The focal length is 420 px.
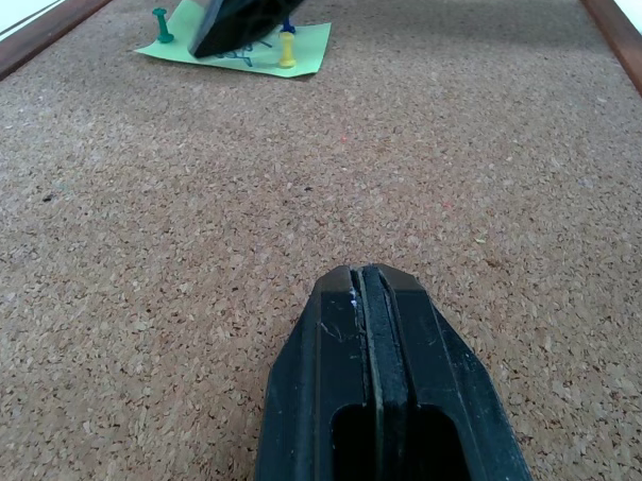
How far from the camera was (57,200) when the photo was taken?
12.6 centimetres

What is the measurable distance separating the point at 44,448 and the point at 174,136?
0.341 feet

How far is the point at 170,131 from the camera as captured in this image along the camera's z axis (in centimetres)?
15.1

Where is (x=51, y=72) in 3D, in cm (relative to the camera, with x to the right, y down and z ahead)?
(-11.3, -7.0, 17.4)

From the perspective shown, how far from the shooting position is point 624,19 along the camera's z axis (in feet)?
0.793

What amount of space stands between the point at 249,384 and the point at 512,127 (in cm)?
13.9

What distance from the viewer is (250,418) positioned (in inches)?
3.43

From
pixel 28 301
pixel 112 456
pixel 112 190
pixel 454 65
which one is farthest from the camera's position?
pixel 454 65

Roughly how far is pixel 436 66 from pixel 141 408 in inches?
7.18

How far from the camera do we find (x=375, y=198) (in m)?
0.133

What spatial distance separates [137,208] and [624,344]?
0.138m

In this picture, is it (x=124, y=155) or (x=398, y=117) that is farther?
(x=398, y=117)

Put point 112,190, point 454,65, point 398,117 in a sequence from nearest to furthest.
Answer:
point 112,190 → point 398,117 → point 454,65

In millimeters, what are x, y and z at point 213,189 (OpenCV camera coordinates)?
(-34, -16, 132)

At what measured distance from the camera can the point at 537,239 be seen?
0.125 m

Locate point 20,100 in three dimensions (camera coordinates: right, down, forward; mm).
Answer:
(-116, -54, 160)

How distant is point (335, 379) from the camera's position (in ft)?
0.201

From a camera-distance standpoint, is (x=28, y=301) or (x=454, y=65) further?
(x=454, y=65)

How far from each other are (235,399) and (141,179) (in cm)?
8.0

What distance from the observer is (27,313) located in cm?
10.1

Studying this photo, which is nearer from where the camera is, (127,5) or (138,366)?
(138,366)

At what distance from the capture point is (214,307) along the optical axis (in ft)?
0.343

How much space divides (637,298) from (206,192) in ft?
0.419
